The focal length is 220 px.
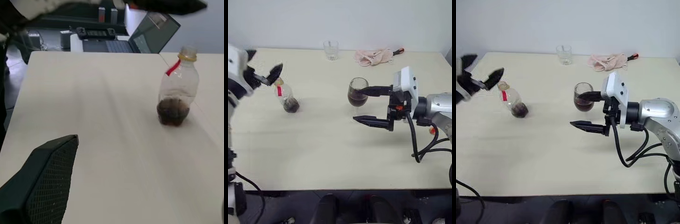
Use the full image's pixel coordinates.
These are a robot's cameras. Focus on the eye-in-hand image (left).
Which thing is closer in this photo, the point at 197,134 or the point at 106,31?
the point at 197,134

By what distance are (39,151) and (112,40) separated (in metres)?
1.084

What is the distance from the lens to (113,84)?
53.8 cm

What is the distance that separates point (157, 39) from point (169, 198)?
77.4 centimetres

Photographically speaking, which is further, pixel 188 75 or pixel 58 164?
pixel 188 75

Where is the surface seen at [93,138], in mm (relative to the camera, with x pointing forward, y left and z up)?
(393, 33, -47)

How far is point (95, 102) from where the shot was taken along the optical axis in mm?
475

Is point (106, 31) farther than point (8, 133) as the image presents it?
Yes

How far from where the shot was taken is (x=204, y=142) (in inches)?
15.84

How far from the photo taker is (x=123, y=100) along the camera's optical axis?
1.601 feet

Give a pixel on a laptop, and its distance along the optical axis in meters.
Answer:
(144, 34), 1.019 meters

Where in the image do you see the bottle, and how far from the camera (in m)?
[177,92], 0.388 m

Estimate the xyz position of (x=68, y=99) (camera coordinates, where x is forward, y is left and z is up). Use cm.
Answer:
(47.6, 9.2, 2.6)

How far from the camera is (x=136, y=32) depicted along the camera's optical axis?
108.3 cm

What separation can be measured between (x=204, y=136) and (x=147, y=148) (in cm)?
12.5

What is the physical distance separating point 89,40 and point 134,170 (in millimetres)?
861

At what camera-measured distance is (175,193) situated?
31.2cm

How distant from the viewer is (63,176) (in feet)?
0.275

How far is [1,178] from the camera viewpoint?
1.045 feet
